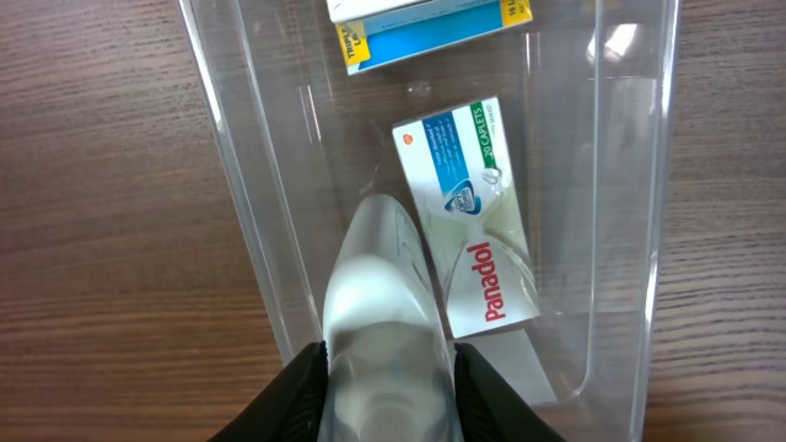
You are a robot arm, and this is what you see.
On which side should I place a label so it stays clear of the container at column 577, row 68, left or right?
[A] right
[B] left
[B]
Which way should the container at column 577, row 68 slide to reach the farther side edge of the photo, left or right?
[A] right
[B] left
[B]
